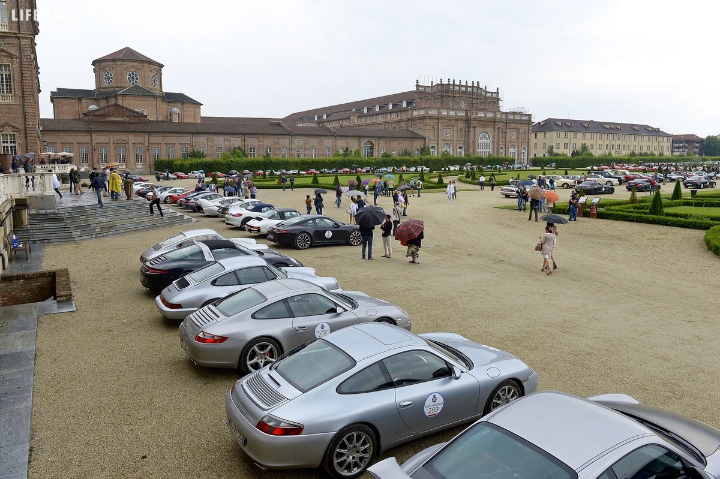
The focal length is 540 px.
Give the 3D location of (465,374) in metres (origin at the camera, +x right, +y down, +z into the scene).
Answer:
(1.26, 1.61, 6.44)

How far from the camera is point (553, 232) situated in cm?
1688

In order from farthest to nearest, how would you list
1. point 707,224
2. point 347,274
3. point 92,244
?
point 707,224 > point 92,244 > point 347,274

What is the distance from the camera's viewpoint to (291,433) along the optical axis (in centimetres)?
529

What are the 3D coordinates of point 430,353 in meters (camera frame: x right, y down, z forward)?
(0.82, 1.32, 6.29)

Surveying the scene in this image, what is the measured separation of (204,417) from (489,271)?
11690 millimetres

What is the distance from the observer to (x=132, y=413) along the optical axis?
7051 millimetres

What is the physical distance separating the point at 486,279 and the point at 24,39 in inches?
1685

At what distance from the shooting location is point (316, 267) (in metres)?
16.9

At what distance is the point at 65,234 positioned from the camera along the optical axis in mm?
21406

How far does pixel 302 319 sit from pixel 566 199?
35.3 metres

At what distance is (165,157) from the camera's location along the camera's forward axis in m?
71.7

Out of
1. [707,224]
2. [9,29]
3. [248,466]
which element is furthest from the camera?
[9,29]

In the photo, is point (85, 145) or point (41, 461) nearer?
point (41, 461)

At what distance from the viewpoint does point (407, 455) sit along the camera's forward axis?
6055 mm

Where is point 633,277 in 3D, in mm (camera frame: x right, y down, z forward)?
(8308, 1167, 16484)

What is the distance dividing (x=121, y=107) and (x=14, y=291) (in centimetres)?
6569

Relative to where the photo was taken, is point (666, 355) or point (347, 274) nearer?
point (666, 355)

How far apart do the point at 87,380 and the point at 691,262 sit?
62.5 ft

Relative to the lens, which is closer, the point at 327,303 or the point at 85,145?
the point at 327,303

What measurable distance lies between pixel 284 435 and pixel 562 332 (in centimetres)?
714

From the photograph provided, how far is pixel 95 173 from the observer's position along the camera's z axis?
90.0ft

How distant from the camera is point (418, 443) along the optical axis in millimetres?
6312
